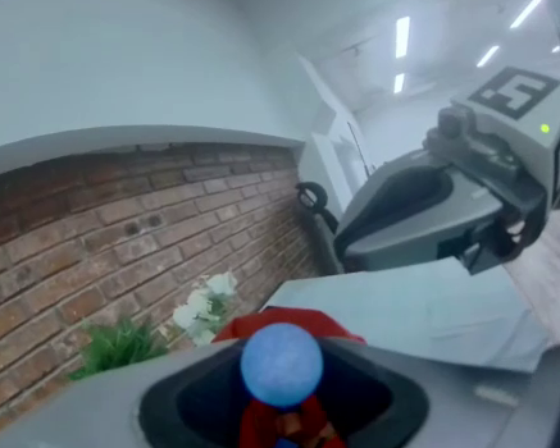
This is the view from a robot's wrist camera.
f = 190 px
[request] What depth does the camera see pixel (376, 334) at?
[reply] 37.8 cm
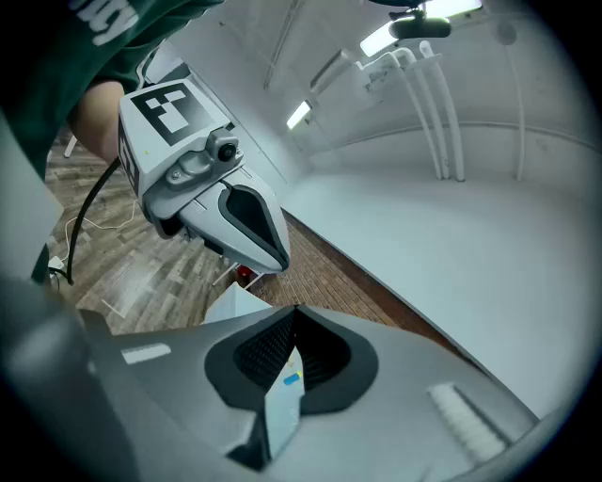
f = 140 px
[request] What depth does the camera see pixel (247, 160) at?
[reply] 377.4 cm
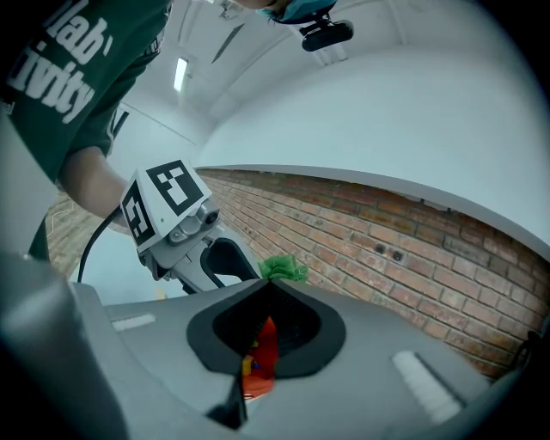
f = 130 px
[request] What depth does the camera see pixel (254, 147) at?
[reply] 106.8 cm
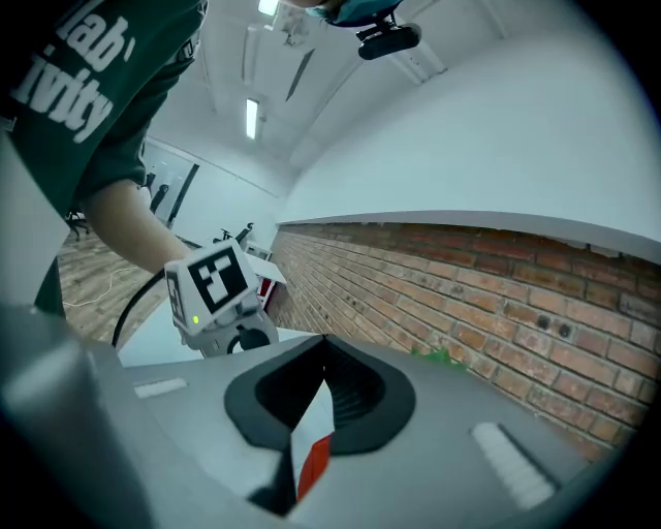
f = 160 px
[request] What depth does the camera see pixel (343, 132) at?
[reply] 202.7 cm
